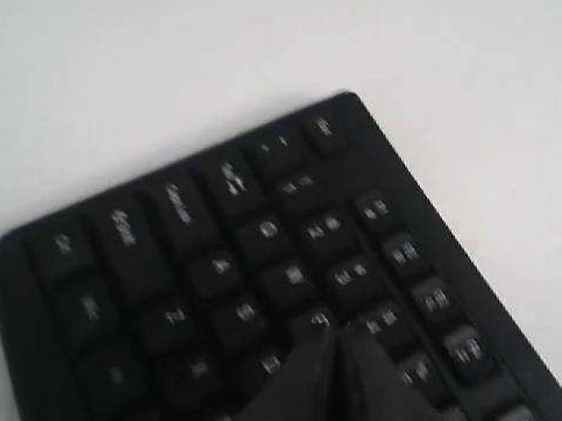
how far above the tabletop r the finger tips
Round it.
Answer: 3 in
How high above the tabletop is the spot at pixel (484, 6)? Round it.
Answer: 0 in
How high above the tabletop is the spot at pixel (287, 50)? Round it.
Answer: 0 in
